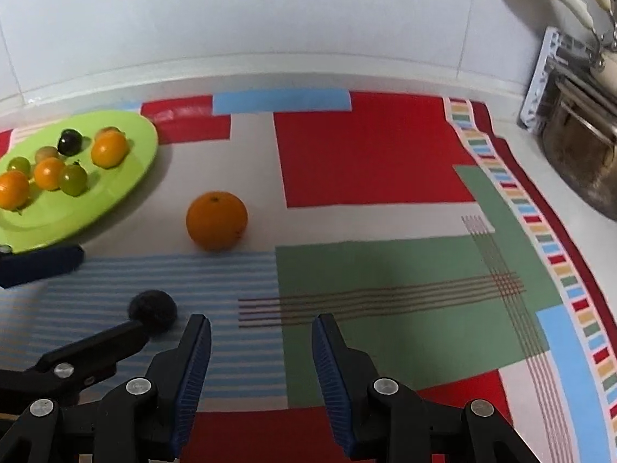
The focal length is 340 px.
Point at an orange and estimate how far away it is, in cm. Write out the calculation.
Position in the image: (218, 214)
Edge pixels: (185, 221), (247, 221)
Apparent span = 247 - 185 = 62 px
True span ≈ 4.1 cm
Distance = focal length × true span / apparent span = 340 × 4.1 / 62 = 22.5 cm
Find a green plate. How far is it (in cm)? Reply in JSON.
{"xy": [52, 216], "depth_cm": 25.0}
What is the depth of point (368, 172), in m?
0.28
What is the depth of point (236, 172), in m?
0.28
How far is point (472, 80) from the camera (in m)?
0.35
